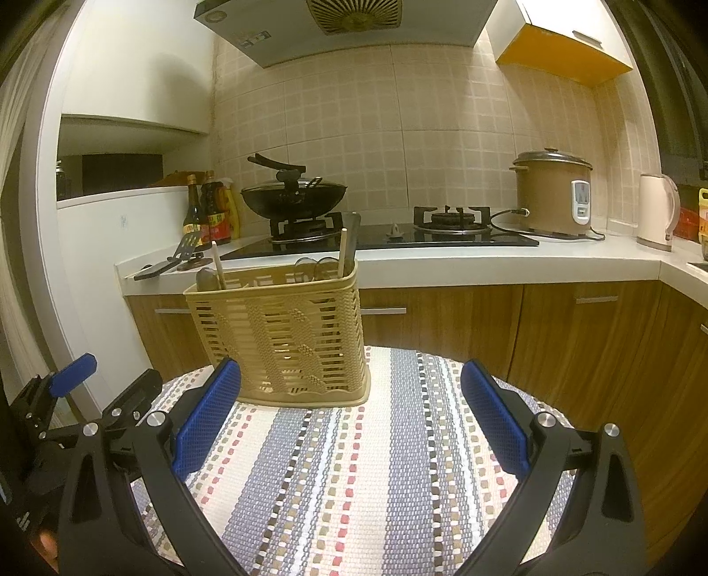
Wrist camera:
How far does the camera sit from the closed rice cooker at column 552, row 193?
56.4 centimeters
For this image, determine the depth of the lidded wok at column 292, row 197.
63.0 centimeters
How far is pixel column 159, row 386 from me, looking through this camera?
13.9 centimeters
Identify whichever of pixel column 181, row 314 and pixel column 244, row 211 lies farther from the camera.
pixel column 244, row 211
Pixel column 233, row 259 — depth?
58.1 centimeters
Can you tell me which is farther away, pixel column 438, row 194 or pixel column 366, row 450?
pixel column 438, row 194
